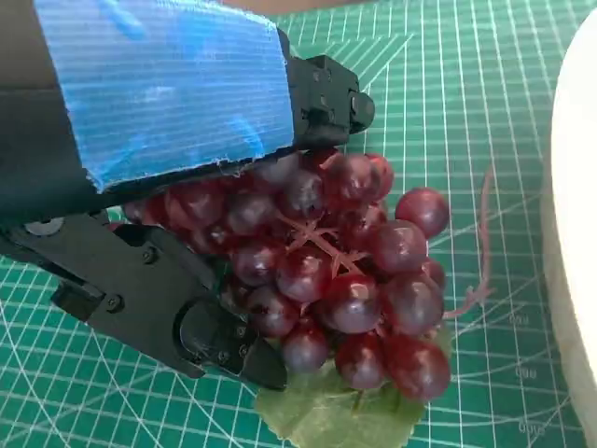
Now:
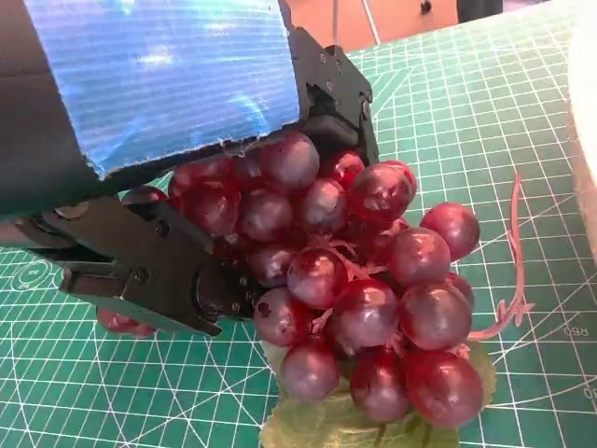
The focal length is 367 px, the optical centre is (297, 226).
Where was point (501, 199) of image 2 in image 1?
[476, 190]
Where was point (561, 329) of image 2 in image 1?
[507, 316]
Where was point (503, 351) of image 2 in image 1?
[456, 331]
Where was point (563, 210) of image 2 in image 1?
[528, 208]
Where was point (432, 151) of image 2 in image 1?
[419, 132]
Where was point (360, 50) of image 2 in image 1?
[359, 6]
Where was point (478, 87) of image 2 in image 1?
[472, 67]
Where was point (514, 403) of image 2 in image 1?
[459, 377]
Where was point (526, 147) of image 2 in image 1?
[507, 140]
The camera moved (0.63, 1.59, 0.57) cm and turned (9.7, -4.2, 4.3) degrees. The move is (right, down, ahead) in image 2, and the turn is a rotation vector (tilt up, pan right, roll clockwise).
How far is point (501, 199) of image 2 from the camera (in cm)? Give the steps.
Match in image 1: (476, 190)
Lens distortion: small
Corrected for the turn = (476, 190) rotated by (-9.7, 4.2, -4.3) degrees = (509, 237)
Parallax in y = 237 − 199 = 38 px
Pixels from centre = 237 − 226 = 11 px
Depth = (focal length × move down − pixels from centre × move ahead) ÷ parallax = (367 × 1.59 − 11 × 0.57) ÷ 38 = (583.53 − 6.27) ÷ 38 = 577.26 ÷ 38 = 15.2 cm
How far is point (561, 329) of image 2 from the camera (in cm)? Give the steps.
Match in image 1: (507, 316)
Lens distortion: small
Corrected for the turn = (507, 316) rotated by (-9.7, 4.2, -4.3) degrees = (567, 372)
Parallax in y = 372 − 329 = 43 px
Pixels from centre = 372 − 226 = 146 px
Depth = (focal length × move down − pixels from centre × move ahead) ÷ parallax = (367 × 1.59 − 146 × 0.57) ÷ 43 = (583.53 − 83.22) ÷ 43 = 500.31 ÷ 43 = 11.6 cm
